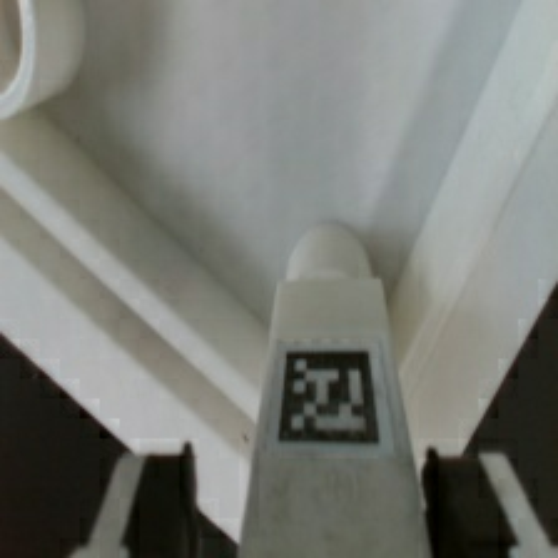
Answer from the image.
**Question:** Does the camera see the point at (362, 46) from a shorter distance than the point at (267, 467)? True or false?
**Answer:** False.

**Question:** depth of the point at (322, 267)
**Answer:** 118 millimeters.

**Question:** Looking at this photo, what's the depth of the point at (237, 399)?
**Answer:** 124 millimeters.

